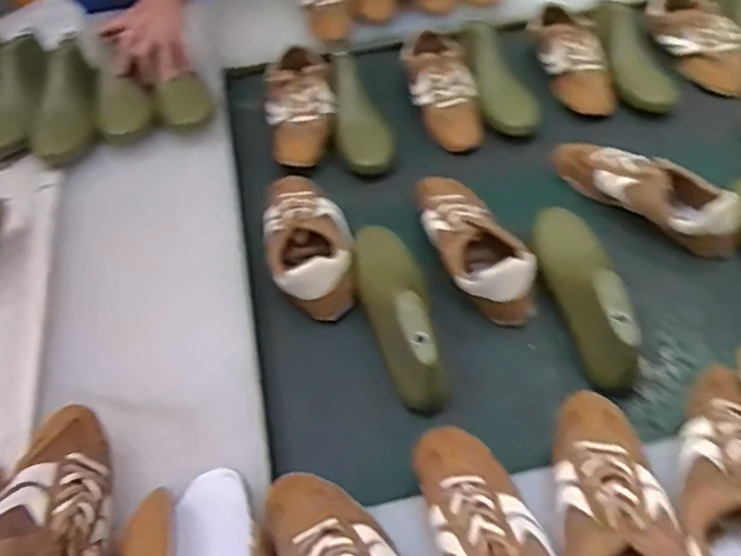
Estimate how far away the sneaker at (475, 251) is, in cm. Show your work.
Edge pixels: (414, 187), (535, 312)
Actual size across the view ≈ 22.4 cm
Apparent size = √((535 − 414)² + (312 − 187)²) = 174 px
Focal length ≈ 680 px
Distance = focal length × actual size ÷ apparent size = 680 × 22.4 ÷ 174 = 87.5 cm
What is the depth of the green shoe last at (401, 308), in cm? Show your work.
Edge pixels: (377, 225), (425, 414)
Actual size across the view ≈ 22.4 cm
Apparent size = √((425 − 377)² + (414 − 225)²) = 195 px
Distance = focal length × actual size ÷ apparent size = 680 × 22.4 ÷ 195 = 78.1 cm
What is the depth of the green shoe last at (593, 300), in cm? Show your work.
Edge pixels: (551, 206), (630, 387)
Actual size across the view ≈ 23.2 cm
Apparent size = √((630 − 551)² + (387 − 206)²) = 197 px
Distance = focal length × actual size ÷ apparent size = 680 × 23.2 ÷ 197 = 80.1 cm
